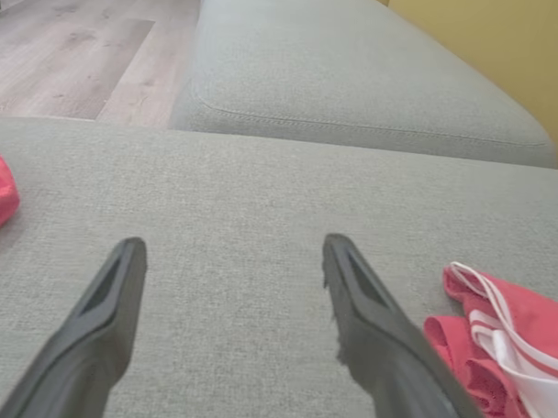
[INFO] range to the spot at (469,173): 44 cm
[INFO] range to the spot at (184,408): 20 cm
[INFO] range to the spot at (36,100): 129 cm
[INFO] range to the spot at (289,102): 62 cm
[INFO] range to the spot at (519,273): 31 cm
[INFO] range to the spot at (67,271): 25 cm
